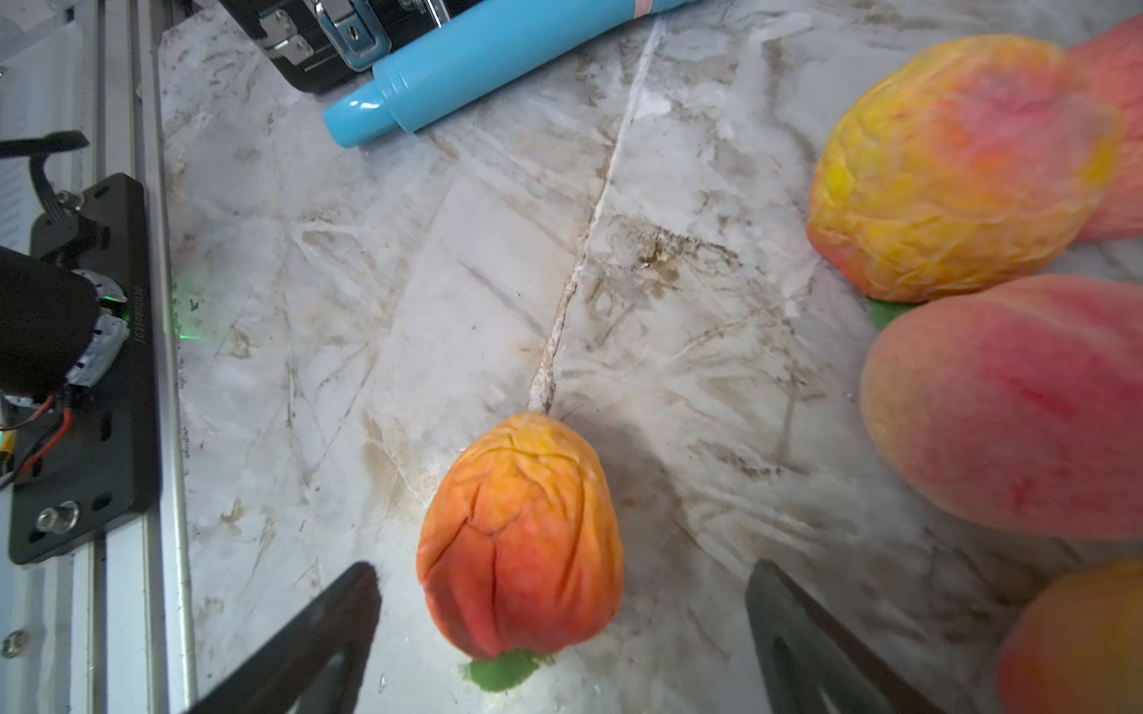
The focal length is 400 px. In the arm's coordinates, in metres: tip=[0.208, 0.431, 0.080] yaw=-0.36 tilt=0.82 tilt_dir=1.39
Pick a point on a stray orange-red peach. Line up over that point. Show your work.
Stray orange-red peach: at (520, 495)
Spot straight below the gripper: (570, 578)
Offset right in the image ≈ -0.014 m
Offset up in the image ≈ 0.019 m
Image right, in the arm's axes = (cos(yaw), sin(yaw)) = (cos(-0.36), sin(-0.36)) = (0.936, -0.352)
Image up, in the arm's axes = (-sin(yaw), cos(yaw)) = (0.352, 0.936)
Move = offset right × image right + offset up × image up = -0.014 × (0.936, -0.352) + 0.019 × (0.352, 0.936) = (-0.006, 0.023) m
Target = tip + move = (0.208, 0.431) + (-0.006, 0.023) = (0.202, 0.454) m
Distance to move = √((-0.006)² + 0.023²) = 0.024 m
Lined up before moving (within 0.02 m)? 0.024 ≥ 0.02, so no
